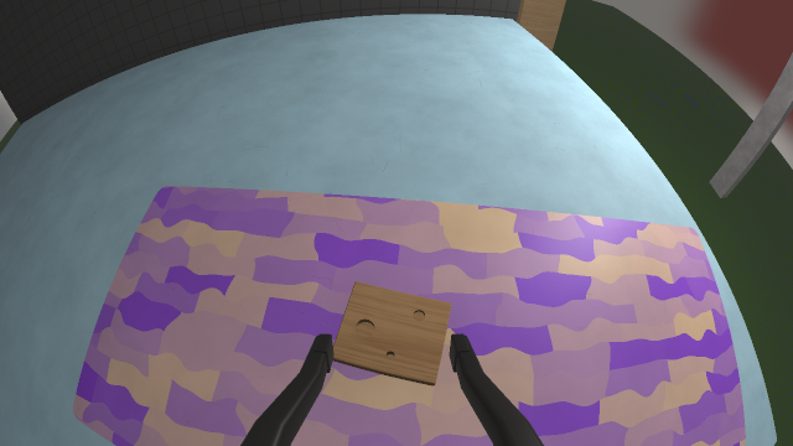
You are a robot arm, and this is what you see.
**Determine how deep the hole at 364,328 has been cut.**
0.2 in.

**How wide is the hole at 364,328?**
0.5 in.

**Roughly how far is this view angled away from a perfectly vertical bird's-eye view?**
36 degrees.

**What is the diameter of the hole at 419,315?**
0.3 in.

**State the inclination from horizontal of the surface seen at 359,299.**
0 degrees.

